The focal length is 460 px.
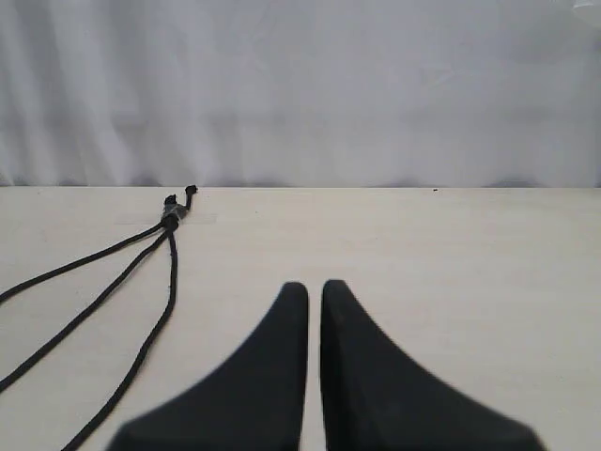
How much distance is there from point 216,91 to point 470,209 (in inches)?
16.37

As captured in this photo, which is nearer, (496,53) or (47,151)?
(496,53)

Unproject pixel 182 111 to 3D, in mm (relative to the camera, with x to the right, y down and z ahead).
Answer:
(-182, -148, 726)

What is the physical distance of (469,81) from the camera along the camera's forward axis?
2.195ft

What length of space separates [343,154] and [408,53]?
17.6 centimetres

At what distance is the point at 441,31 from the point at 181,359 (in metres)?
0.534

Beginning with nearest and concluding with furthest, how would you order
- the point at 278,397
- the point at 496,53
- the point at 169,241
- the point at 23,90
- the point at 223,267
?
the point at 278,397 < the point at 223,267 < the point at 169,241 < the point at 496,53 < the point at 23,90

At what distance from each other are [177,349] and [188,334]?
0.068 ft

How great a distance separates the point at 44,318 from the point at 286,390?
1.604 feet

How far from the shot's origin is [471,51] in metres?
0.651

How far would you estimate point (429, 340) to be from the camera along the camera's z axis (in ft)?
1.397

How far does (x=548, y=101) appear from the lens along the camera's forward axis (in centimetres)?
67.2

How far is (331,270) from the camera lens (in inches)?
21.05

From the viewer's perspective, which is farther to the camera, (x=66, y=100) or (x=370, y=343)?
(x=66, y=100)

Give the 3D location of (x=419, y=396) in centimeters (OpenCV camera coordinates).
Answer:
(1.7, 2.7, 6.5)

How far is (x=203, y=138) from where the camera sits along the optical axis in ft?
2.439

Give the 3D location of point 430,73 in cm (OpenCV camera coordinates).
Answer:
(18.9, -19.0, 66.9)

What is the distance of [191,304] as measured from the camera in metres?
0.485

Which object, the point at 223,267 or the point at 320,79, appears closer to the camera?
the point at 223,267

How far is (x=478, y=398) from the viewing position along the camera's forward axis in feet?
1.197

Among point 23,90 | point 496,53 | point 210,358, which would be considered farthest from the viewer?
point 23,90

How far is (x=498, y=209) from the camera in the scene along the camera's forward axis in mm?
667

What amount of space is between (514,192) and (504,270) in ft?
0.782
